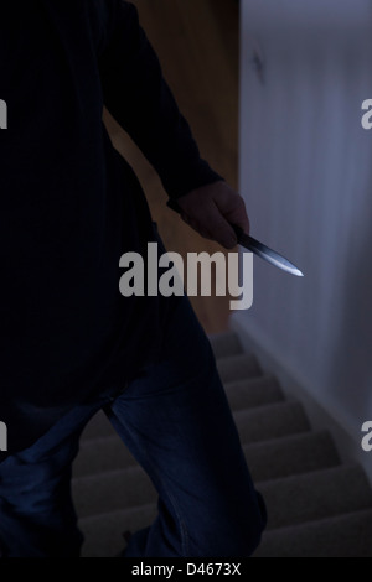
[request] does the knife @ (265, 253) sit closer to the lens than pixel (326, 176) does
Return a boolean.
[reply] true
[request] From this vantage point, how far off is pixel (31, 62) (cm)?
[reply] approx. 125.3 cm
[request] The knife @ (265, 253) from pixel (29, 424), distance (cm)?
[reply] approx. 37.8 cm
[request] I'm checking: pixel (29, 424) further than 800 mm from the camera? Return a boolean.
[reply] true
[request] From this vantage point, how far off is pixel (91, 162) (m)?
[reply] approx. 1.303 m
